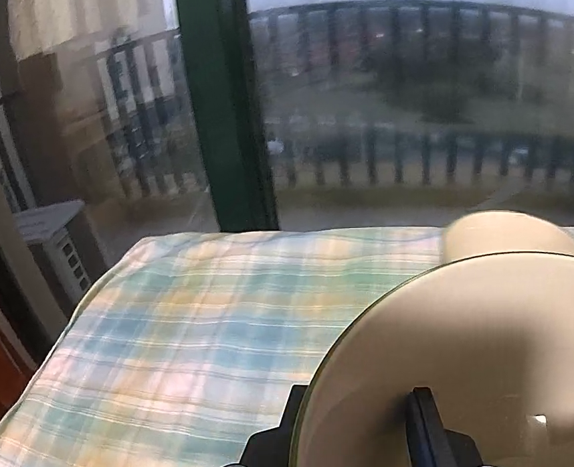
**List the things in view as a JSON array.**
["tablecloth", "plate", "cream-colored round object", "window", "window frame", "railing", "gripper fingers"]

**What's the distance from my viewpoint to the checked tablecloth at x=193, y=331?**
It's roughly 36.4 centimetres from the lens.

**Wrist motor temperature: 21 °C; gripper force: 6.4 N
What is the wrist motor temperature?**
21 °C

**How much distance separates the camera from point x=470, y=351?**
I'd estimate 11.2 centimetres.

**distance camera point x=151, y=461**
The camera is 25.0 centimetres from point x=151, y=461.

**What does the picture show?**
A gripper holds a pale plate over a table with a pastel plaid cloth, beside a window that looks out on a railing.

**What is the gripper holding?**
It is holding a pale, round plate by its edge.

